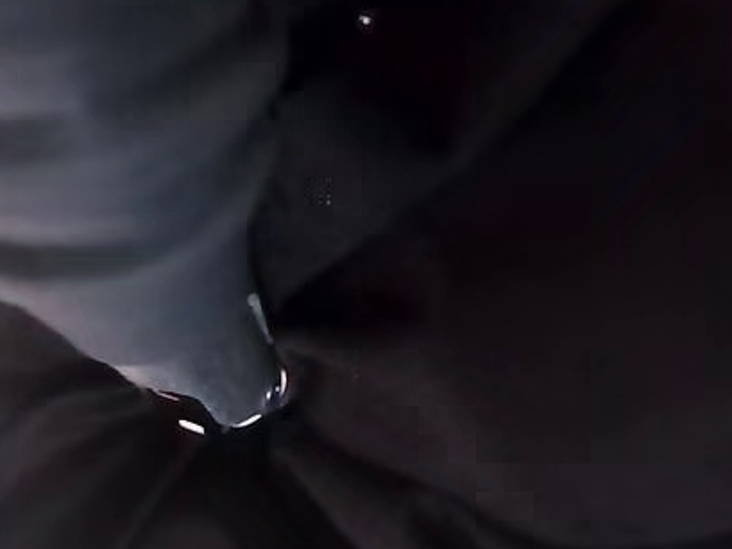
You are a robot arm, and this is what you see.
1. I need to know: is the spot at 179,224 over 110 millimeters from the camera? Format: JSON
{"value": false}
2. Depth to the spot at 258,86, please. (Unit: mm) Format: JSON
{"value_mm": 78}
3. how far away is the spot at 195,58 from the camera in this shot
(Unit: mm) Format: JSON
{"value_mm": 68}
